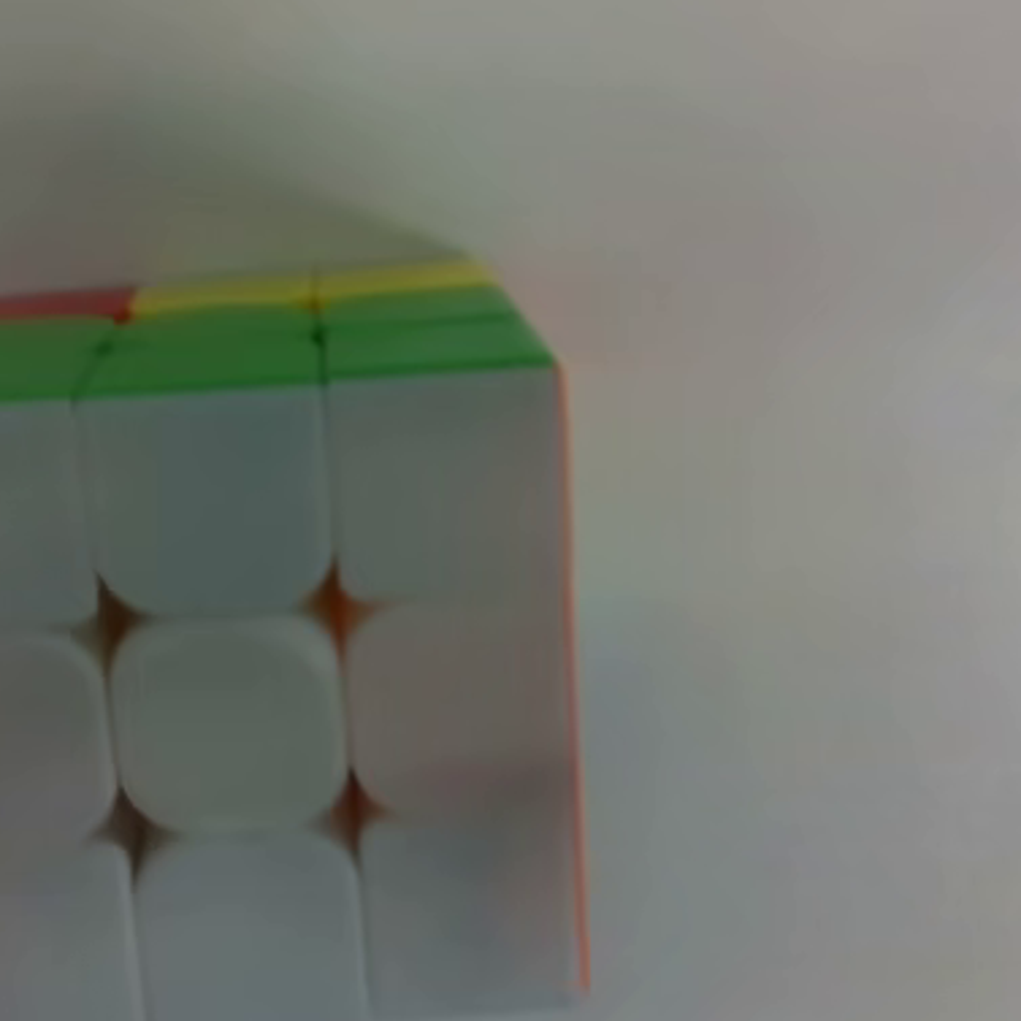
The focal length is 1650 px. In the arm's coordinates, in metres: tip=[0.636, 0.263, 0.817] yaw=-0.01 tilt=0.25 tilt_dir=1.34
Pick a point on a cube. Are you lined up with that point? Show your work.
Cube: at (218, 713)
Where the gripper would land: (459, 862)
Offset right in the picture: about -0.018 m
Offset up in the picture: about 0.014 m
Picture right, in the arm's axes = (cos(yaw), sin(yaw)) = (cos(-0.01), sin(-0.01)) = (1.000, -0.010)
Picture up, in the arm's axes = (-sin(yaw), cos(yaw)) = (0.010, 1.000)
Move = offset right * picture right + offset up * picture up = -0.018 * (1.000, -0.010) + 0.014 * (0.010, 1.000) = (-0.018, 0.014) m
New position = tip + move = (0.636, 0.263) + (-0.018, 0.014) = (0.618, 0.277) m
Distance to move = sqrt((-0.018)^2 + 0.014^2) = 0.023 m
Lined up (within 0.02 m)? 0.023 >= 0.02, so no
